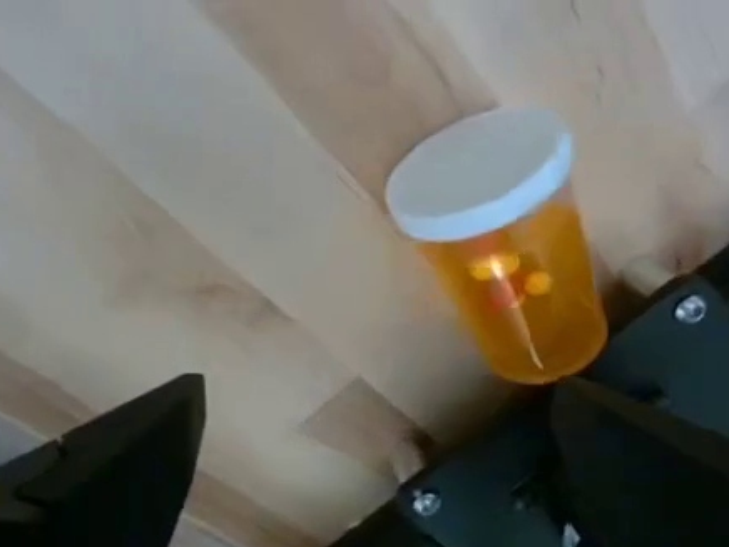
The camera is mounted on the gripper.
1. Before I pick it up, is the orange pill bottle wider than 70 mm? Yes or no?
No.
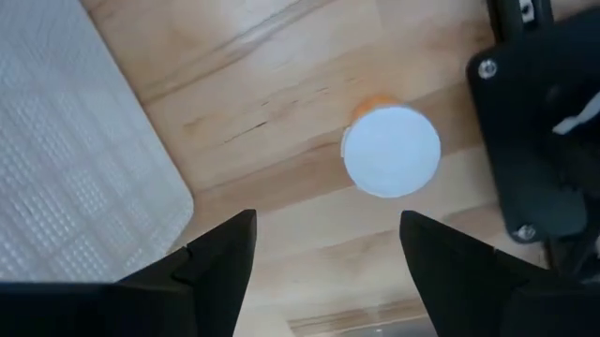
2. Before I pick it up, is the pill bottle wider than 80 mm? Yes or no?
No.
